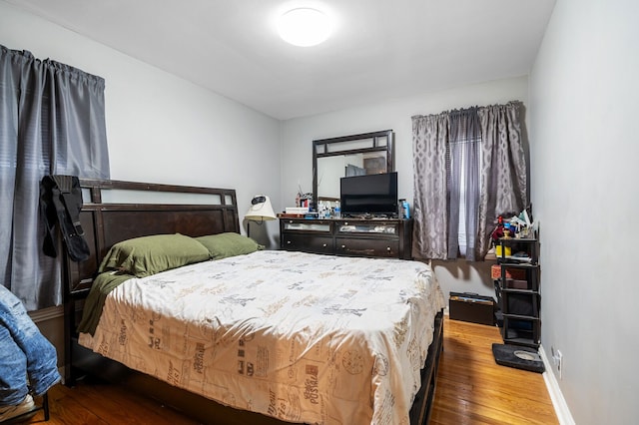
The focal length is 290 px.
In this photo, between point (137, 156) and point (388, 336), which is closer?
point (388, 336)

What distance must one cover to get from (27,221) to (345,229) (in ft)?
9.47

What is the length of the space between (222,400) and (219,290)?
2.02ft

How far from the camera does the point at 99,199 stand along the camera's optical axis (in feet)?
7.73

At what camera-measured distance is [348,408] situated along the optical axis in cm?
106

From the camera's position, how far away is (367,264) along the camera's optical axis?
8.29ft

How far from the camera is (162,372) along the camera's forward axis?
5.02 ft

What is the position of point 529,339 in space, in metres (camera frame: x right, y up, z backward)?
(1.89, -1.15, -2.63)

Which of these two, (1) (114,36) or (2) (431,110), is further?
(2) (431,110)

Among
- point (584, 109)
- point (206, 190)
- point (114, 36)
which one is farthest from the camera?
point (206, 190)

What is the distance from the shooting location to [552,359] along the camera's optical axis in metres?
2.07

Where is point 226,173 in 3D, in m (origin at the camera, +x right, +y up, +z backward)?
(-1.20, 0.51, -3.75)

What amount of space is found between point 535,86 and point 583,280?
214cm

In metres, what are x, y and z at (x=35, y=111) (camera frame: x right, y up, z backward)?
(-1.99, 0.71, -2.04)

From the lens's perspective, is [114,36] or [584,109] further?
[114,36]

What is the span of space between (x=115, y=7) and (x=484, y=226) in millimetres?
3843

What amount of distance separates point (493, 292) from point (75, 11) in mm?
4638

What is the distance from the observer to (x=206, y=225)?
10.8ft

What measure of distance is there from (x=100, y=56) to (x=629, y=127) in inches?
137

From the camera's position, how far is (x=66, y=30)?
230 centimetres

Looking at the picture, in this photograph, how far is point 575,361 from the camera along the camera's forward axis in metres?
1.57

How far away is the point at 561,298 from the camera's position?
6.18 ft

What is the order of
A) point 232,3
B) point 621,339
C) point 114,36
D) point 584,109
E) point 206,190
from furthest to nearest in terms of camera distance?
point 206,190
point 114,36
point 232,3
point 584,109
point 621,339
